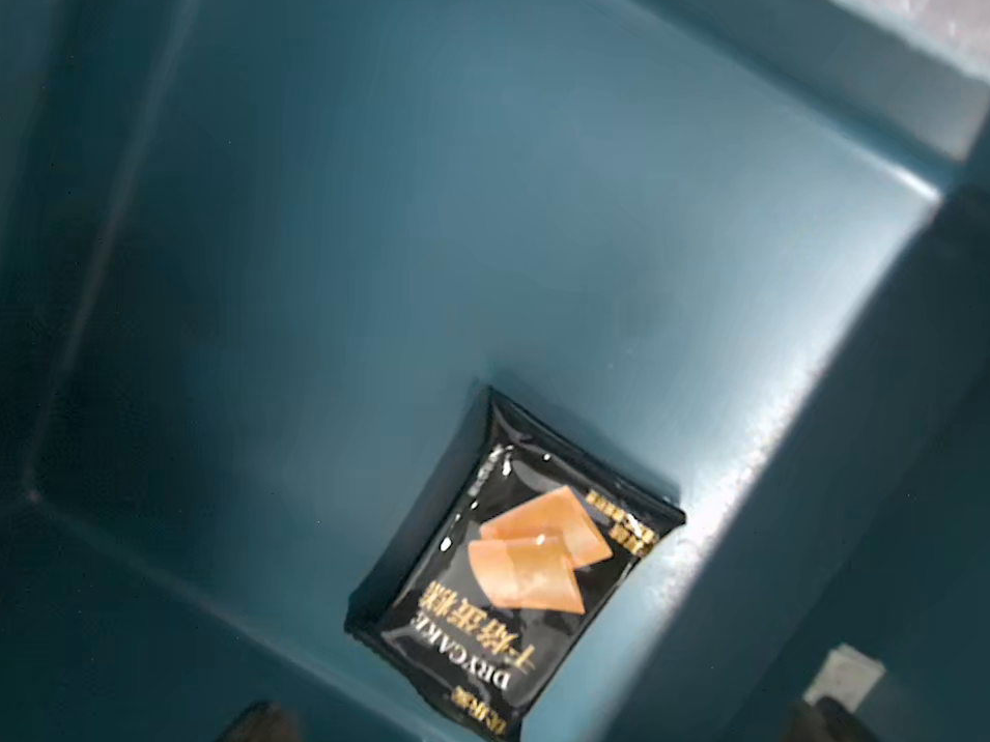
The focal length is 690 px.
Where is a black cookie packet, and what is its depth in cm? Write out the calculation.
Pixel: (536, 546)
Edges: (429, 701), (589, 455)
Size in the image = sqrt((589 - 429)^2 + (701 - 455)^2) = 293 px
Real size: about 7.2 cm
Distance = focal length * real size / size in the image = 690 * 7.2 / 293 = 17.0 cm
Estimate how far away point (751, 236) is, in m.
0.154
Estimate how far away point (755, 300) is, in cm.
15.7
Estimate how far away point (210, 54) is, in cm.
16.2
